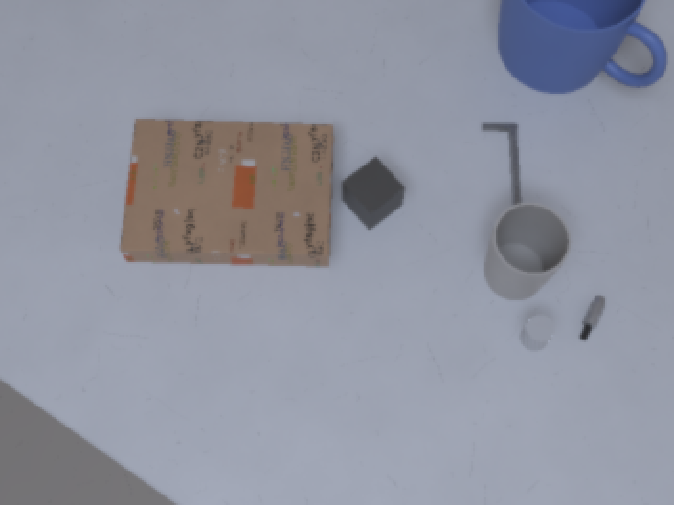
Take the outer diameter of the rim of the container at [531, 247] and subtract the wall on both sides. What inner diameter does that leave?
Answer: Roughly 4.6cm
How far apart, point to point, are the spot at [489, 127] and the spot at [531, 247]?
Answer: Roughly 9.8cm
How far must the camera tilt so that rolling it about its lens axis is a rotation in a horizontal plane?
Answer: Roughly 21 deg
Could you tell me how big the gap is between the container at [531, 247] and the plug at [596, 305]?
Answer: Roughly 3.4cm
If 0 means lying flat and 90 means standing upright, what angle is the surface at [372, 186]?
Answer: Roughly 0 deg
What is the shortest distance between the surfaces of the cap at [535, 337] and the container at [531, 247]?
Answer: Roughly 1.6cm
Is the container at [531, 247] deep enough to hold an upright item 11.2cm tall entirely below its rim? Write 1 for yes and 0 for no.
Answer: 0
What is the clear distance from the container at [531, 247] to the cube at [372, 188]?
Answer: Roughly 6.8cm
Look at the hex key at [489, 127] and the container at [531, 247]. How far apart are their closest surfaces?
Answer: Roughly 2.5cm
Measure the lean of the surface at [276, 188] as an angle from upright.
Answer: Roughly 90 deg
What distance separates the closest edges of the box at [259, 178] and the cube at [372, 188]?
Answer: Roughly 0.7cm
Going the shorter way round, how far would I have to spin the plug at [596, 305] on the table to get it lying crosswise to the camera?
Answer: Roughly 62 deg
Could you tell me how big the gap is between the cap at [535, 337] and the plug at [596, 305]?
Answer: Roughly 2.1cm
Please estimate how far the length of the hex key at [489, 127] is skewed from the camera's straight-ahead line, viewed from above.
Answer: Roughly 2 deg
